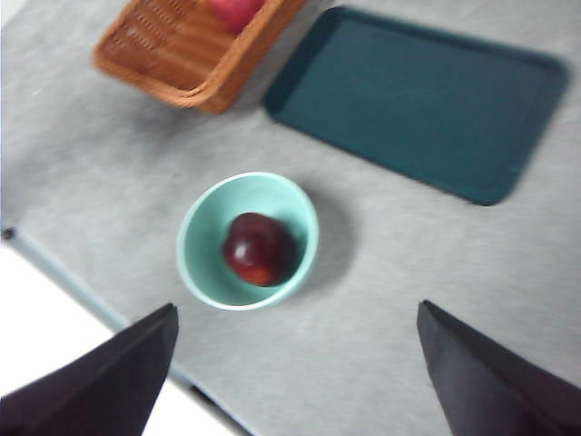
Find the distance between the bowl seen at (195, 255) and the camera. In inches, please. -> 13.9in
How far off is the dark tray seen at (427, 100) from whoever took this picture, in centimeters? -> 39.7cm
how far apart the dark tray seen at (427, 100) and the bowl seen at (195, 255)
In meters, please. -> 0.262m
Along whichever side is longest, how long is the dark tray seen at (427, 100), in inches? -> 10.7in
